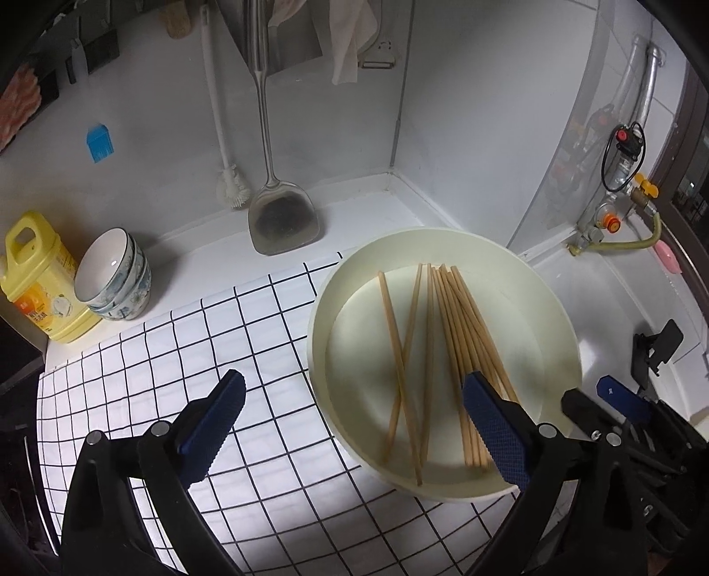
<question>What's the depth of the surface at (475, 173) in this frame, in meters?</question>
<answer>0.306 meters.</answer>
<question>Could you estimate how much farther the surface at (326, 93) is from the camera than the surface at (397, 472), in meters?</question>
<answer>0.097 meters.</answer>
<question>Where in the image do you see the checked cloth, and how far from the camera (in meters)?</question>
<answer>(177, 337), 0.284 meters</answer>
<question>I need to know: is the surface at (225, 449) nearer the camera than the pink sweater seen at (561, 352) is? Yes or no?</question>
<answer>Not in this picture.</answer>
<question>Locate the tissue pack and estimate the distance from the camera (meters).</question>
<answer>No tissue pack in view.</answer>
